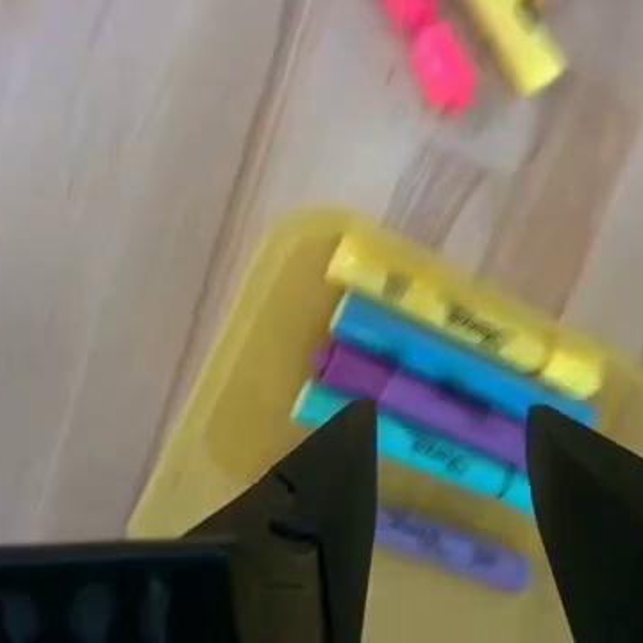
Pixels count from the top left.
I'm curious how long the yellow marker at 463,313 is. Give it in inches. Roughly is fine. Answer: 5 inches
